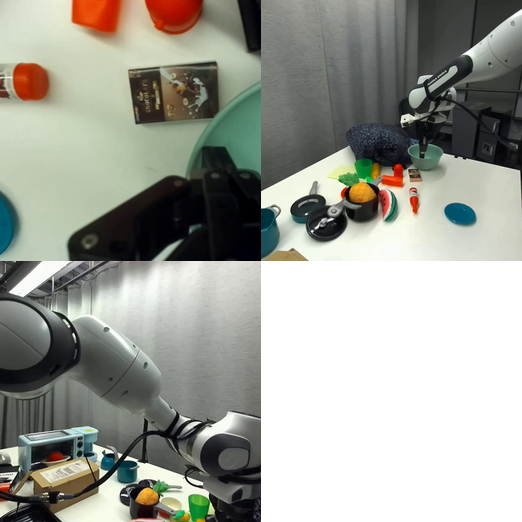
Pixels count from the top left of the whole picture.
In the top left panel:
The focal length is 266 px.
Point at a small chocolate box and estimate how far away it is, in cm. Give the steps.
Pixel: (174, 93)
Endpoints: (131, 97), (217, 89)
Size in the image = √((217 − 131)² + (97 − 89)²) = 86 px
True size ≈ 7.4 cm
Depth = focal length × true size ÷ size in the image = 266 × 7.4 ÷ 86 = 22.9 cm
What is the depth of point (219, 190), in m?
0.113
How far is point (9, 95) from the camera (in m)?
0.221
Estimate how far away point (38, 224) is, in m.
0.294
